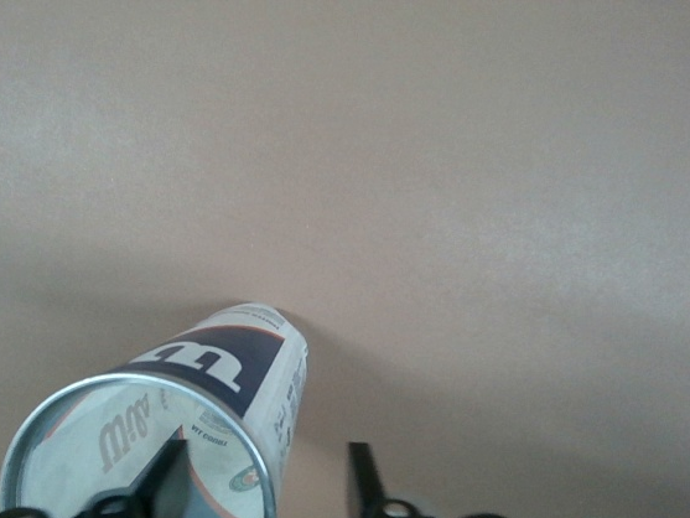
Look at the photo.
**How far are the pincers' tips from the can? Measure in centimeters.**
4.4

